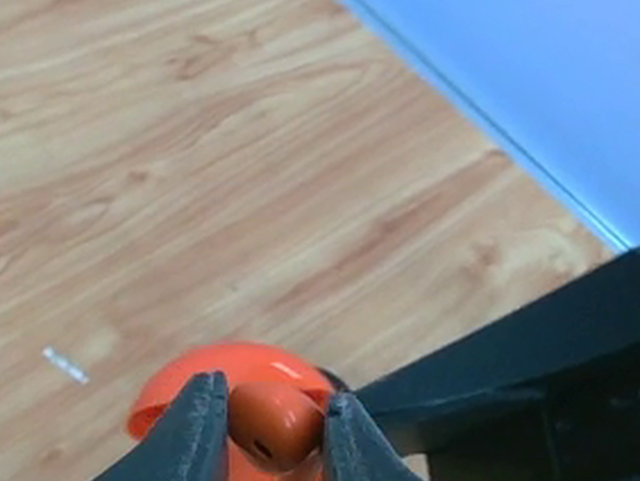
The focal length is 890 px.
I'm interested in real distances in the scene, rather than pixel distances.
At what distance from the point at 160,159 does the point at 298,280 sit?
11.0cm

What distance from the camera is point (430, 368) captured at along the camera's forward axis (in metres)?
0.213

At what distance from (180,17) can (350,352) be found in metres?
0.274

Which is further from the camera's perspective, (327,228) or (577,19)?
(577,19)

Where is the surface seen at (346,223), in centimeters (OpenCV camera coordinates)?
(1.6, -1.0, 55.7)

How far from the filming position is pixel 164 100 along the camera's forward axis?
1.843ft

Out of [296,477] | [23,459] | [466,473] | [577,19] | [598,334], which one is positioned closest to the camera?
[296,477]

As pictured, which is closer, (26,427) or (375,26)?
(26,427)

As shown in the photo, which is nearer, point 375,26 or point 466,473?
point 466,473

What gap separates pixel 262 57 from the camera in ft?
2.053

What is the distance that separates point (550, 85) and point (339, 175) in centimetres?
24.4

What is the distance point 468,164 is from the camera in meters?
0.644

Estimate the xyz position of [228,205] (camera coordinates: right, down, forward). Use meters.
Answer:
(-0.055, -0.020, 0.528)

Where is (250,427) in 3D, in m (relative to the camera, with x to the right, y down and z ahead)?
(-0.011, 0.029, 0.137)

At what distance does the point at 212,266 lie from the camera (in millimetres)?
494

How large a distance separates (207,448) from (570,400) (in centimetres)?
13.1

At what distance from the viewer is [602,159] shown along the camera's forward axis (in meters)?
0.731

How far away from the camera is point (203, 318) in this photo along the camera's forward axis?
1.545ft

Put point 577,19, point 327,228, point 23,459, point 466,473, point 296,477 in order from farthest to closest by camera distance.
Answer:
point 577,19, point 327,228, point 23,459, point 466,473, point 296,477

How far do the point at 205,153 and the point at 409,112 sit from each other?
17.6 centimetres

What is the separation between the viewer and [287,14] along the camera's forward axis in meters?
0.669

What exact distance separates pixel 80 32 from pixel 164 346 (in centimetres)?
23.3

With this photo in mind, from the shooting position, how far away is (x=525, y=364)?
20.5 cm
